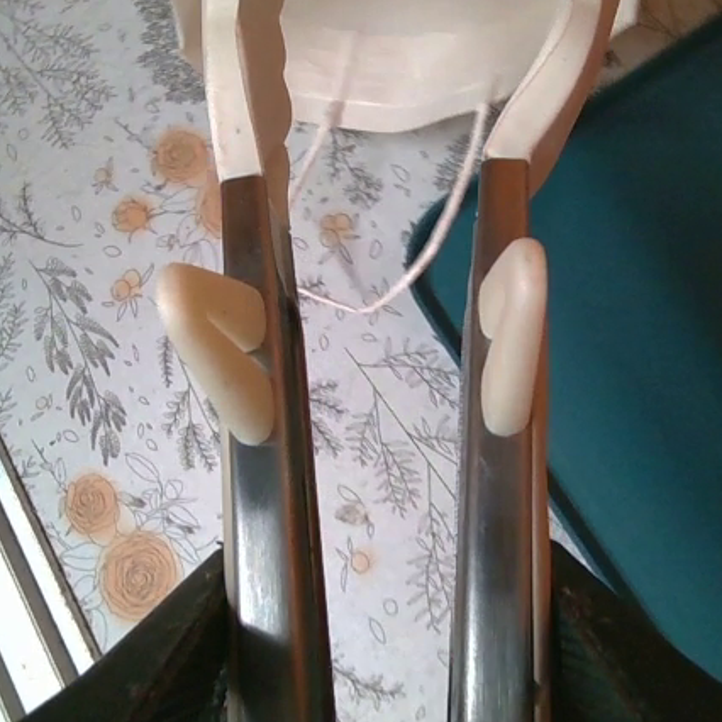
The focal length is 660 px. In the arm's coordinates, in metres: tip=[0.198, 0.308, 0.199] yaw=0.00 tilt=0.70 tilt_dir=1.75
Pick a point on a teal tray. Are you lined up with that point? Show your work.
Teal tray: pixel (721, 216)
Spot straight below the gripper: (451, 526)
Offset right in the picture ≈ 0.119 m
Offset up in the picture ≈ 0.126 m
Picture right, in the arm's axes = (cos(yaw), sin(yaw)) = (cos(0.00), sin(0.00)) = (1.000, 0.000)
Picture up, in the arm's axes = (-sin(yaw), cos(yaw)) = (0.000, 1.000)
Move = offset right × picture right + offset up × picture up = 0.119 × (1.000, 0.000) + 0.126 × (0.000, 1.000) = (0.119, 0.126) m
Goal = tip + move = (0.198, 0.308) + (0.119, 0.126) = (0.317, 0.434) m
Distance to move = √(0.119² + 0.126²) = 0.173 m
Lined up (within 0.02 m)? 0.173 ≥ 0.02, so no
